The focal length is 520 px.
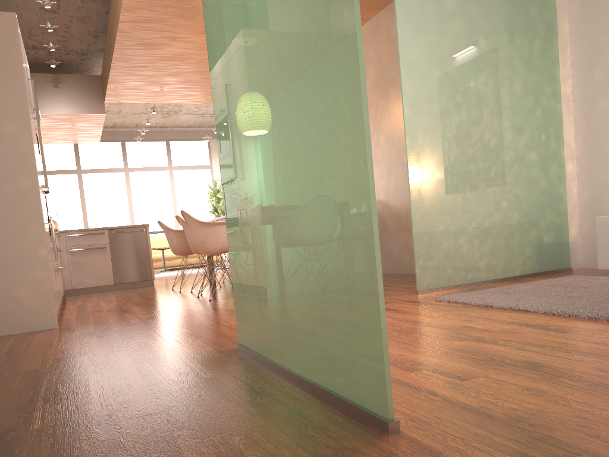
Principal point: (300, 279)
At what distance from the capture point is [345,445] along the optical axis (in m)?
1.24

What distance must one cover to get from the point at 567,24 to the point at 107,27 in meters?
5.35

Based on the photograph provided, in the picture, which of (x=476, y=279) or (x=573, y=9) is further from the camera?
(x=573, y=9)

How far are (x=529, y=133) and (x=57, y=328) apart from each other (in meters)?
3.97

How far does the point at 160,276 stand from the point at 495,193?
7374 millimetres

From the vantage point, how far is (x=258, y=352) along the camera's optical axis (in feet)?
7.30

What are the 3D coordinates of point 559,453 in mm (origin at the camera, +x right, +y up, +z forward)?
(540, -362, 1097)

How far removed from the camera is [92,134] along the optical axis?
9.11 m

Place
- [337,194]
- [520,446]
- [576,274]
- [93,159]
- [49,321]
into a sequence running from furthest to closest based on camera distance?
[93,159]
[576,274]
[49,321]
[337,194]
[520,446]

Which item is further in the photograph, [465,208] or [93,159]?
[93,159]

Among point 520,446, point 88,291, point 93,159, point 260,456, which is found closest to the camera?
point 520,446

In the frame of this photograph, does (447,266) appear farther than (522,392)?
Yes

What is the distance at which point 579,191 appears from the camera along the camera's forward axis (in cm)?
450

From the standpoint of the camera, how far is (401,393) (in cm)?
159

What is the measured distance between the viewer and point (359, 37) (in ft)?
4.02

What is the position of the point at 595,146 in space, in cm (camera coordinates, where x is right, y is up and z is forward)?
(242, 109, 432)

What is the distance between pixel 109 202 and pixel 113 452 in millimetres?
11672

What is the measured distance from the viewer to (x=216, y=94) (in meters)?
2.34

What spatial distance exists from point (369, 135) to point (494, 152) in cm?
321

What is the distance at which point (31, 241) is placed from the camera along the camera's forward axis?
383 centimetres

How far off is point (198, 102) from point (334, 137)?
7596mm

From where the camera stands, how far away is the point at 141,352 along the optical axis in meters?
2.64

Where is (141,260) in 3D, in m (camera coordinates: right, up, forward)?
(-2.27, 0.27, 7.50)
